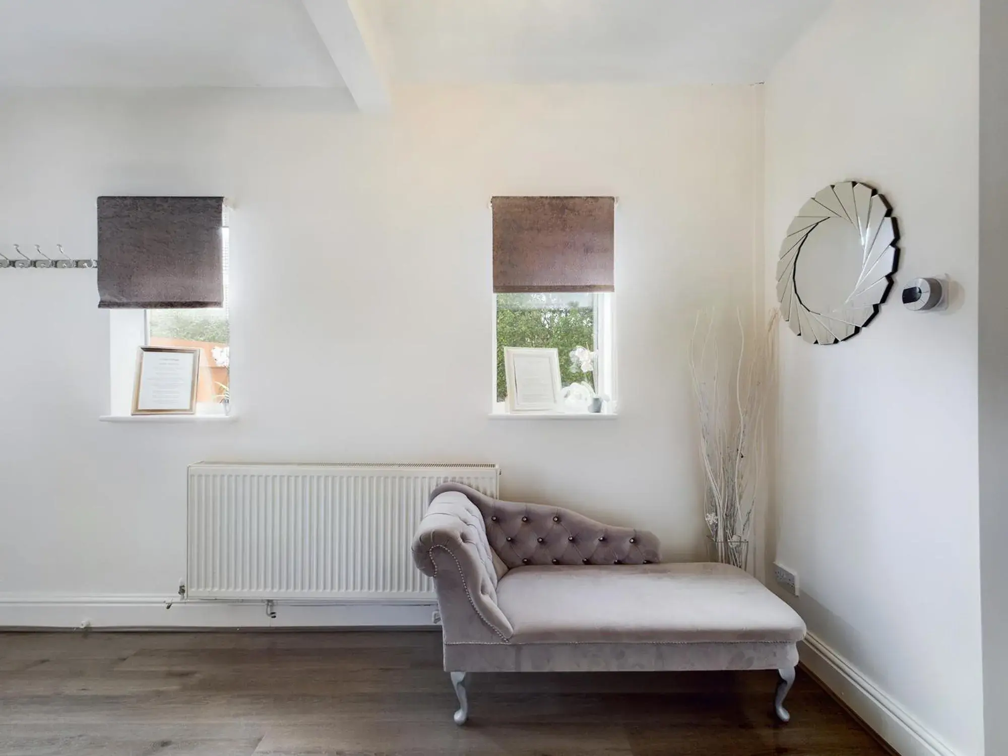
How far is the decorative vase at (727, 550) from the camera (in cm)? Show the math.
Endpoints: (706, 552), (747, 552)
Physical size ≈ 19.1 cm
Apparent size = 747 − 706 = 41 px
Focal length ≈ 510 px
Depth = focal length × physical size ÷ apparent size = 510 × 19.1 ÷ 41 = 237.6 cm
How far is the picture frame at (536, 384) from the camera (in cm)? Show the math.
Endpoints: (533, 347), (533, 413)
Physical size ≈ 33.0 cm
Apparent size = 413 − 347 = 66 px
Depth = focal length × physical size ÷ apparent size = 510 × 33.0 ÷ 66 = 255.0 cm
